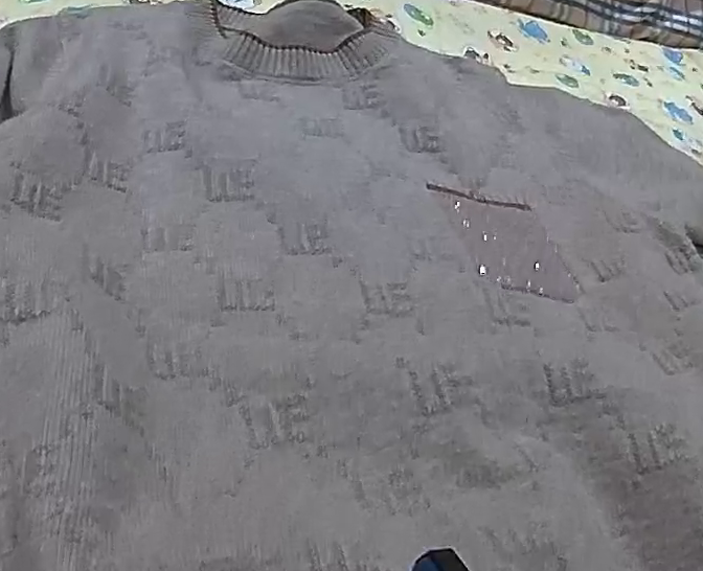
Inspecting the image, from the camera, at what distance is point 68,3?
0.428 meters

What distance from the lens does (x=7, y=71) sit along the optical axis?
12.12 inches

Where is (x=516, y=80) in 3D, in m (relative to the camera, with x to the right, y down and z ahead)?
(0.137, -0.162, 0.486)

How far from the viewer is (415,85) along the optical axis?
0.380 metres

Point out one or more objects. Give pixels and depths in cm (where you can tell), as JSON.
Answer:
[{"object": "ribbed collar", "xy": [293, 37], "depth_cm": 39.5}, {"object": "sweater", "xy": [272, 429]}]

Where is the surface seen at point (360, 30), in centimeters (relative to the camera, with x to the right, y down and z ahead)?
(1.4, -16.9, 41.2)

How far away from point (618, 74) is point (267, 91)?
1.314 ft

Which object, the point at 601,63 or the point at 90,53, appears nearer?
the point at 90,53

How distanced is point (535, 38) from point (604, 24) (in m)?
0.176

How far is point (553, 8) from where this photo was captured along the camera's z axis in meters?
0.621

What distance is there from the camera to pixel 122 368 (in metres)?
0.196

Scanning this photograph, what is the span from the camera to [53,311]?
0.194 metres

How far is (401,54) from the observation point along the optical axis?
40.5 cm

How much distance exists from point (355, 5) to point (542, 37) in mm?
197

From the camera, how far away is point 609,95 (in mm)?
517

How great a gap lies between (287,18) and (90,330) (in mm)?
294
